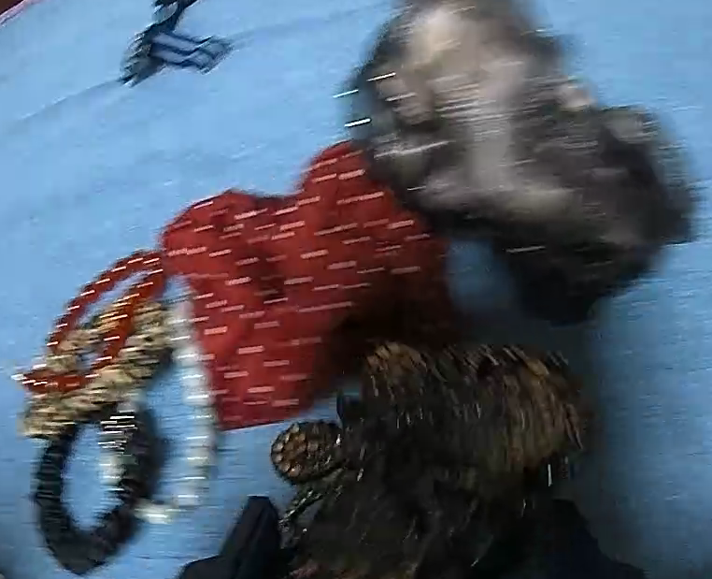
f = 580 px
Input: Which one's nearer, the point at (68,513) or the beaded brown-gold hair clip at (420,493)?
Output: The beaded brown-gold hair clip at (420,493) is closer to the camera.
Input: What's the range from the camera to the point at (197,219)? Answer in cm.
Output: Maybe 17.2cm.
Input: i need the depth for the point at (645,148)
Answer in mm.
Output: 115mm or so.
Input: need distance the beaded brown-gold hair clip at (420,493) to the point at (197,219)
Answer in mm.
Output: ~110mm
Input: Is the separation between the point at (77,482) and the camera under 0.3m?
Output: yes
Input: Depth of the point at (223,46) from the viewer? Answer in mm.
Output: It's roughly 285mm from the lens.
